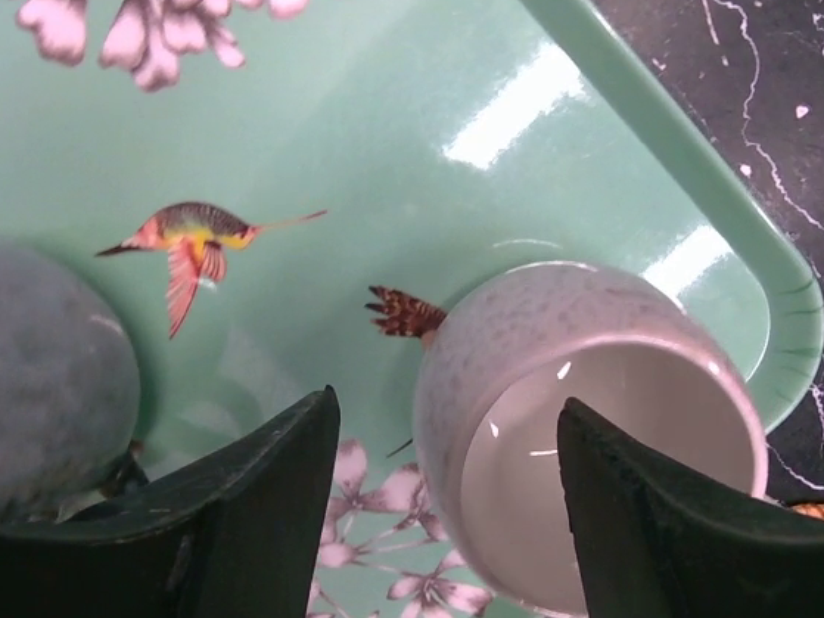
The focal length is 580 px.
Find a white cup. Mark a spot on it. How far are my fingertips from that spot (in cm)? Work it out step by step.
Where the fingertips would meet: pixel (444, 409), depth ≈ 14.9 cm
White cup: pixel (549, 332), depth ≈ 13.5 cm
Ahead = object depth − fingertip depth = 13.5 − 14.9 = -1.4 cm
Right of the fingertips ≈ 2.4 cm
Down from the fingertips ≈ -2.0 cm
Straight-line distance = √(ahead² + right² + down²) = √((-1.4)² + 2.4² + (-2.0)²) = 3.4 cm
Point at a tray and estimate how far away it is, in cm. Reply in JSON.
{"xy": [419, 109], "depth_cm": 19.8}
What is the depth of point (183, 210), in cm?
20.4
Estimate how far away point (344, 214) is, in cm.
20.6
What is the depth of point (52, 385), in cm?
15.4
